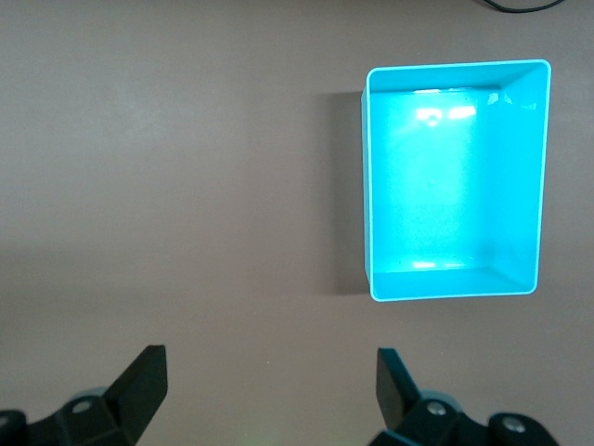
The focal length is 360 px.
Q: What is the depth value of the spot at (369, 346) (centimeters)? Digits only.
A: 64.2
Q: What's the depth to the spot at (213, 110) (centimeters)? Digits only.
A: 57.4
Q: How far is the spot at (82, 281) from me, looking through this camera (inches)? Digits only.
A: 24.5
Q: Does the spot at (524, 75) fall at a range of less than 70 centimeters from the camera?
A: yes
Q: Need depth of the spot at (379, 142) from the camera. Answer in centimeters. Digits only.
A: 58.2
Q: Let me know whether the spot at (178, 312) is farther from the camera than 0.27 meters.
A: yes
